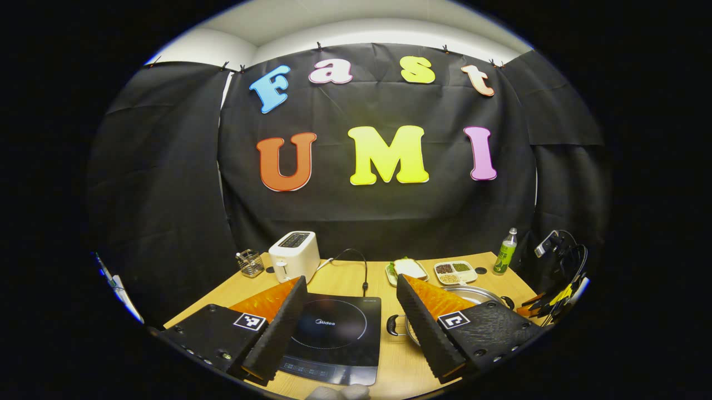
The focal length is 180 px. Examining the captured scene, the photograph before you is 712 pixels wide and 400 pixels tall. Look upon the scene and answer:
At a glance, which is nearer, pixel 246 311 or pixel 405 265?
pixel 246 311

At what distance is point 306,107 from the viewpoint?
2.344ft

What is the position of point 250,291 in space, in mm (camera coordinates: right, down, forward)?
(-360, 349, 459)

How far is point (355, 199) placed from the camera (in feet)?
2.480

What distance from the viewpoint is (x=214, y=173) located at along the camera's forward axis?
0.694 m

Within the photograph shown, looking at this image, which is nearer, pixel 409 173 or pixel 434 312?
pixel 434 312

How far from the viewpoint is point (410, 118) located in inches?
27.41

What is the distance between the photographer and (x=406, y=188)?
2.395 feet

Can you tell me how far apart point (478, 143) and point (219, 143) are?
132.6cm

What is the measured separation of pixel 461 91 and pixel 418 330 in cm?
105.2

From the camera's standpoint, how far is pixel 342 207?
765mm

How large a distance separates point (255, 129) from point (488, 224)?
1294mm

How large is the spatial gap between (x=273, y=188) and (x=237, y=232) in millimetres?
371

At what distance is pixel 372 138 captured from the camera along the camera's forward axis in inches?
28.42

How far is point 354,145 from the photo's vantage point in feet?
2.389

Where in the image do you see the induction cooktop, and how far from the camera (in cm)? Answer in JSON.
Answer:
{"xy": [334, 333], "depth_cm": 28.1}

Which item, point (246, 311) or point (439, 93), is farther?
point (439, 93)

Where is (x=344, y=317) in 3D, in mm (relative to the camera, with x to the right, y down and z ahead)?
(-24, 310, 336)
